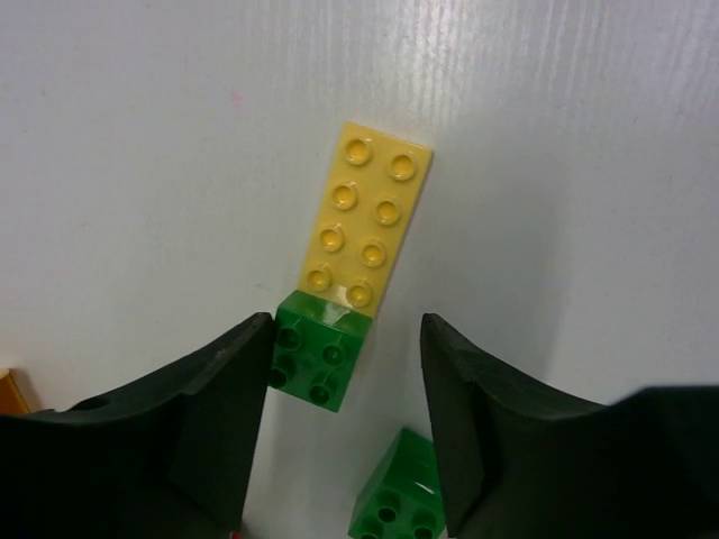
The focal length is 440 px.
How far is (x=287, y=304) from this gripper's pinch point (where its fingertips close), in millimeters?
21

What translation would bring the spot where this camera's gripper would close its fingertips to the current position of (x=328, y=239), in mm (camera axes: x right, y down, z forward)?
(-6, -29, 9)

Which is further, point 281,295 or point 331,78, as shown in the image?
point 281,295

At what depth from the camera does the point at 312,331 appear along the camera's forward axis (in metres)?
0.148

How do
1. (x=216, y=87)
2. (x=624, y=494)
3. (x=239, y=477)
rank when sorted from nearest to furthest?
(x=624, y=494), (x=239, y=477), (x=216, y=87)

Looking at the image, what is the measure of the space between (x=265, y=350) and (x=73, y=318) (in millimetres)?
118

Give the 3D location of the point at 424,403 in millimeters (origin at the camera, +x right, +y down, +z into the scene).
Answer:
(26, 53, 182)

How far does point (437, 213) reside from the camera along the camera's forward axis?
160mm

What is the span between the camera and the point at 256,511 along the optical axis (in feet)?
0.702

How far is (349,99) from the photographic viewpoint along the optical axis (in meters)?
0.154

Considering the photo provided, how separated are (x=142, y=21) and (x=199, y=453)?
155 mm

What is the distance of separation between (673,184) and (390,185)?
9.4cm

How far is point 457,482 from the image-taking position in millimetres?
95

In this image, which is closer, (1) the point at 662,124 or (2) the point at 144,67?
(1) the point at 662,124

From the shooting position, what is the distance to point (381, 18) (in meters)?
0.145

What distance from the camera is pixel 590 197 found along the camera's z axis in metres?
0.149

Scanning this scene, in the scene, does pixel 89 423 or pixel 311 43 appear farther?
pixel 311 43

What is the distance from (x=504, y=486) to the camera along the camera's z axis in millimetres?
65

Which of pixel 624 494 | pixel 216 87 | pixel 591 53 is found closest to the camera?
pixel 624 494

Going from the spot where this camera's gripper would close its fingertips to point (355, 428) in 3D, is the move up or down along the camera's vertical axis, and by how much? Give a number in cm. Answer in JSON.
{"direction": "down", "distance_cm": 5.0}

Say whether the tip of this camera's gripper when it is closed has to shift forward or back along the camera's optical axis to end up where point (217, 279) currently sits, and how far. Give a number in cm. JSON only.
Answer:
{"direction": "forward", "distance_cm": 3.3}

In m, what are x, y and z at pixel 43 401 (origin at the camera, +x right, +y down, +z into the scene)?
(-0.161, 0.064, 0.219)

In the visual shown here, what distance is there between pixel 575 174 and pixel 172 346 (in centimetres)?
17.7

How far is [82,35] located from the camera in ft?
0.537

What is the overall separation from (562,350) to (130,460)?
15.0cm

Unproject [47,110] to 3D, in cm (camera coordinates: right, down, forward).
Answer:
(-12.7, -6.6, 17.5)

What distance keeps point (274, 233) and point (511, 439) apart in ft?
0.430
